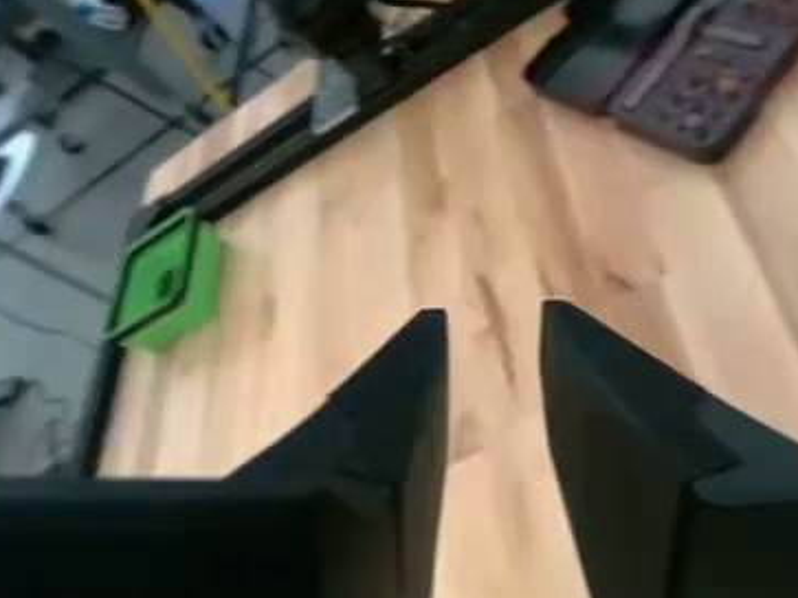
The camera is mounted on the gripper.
I need to line up with the dark handset at pixel (708, 12). How far sideways? Reply in plain English.
My estimate is 16.8 cm right.

Estimate the camera's range to the dark handset at pixel (708, 12). Reply in plain English.
About 46.9 cm.

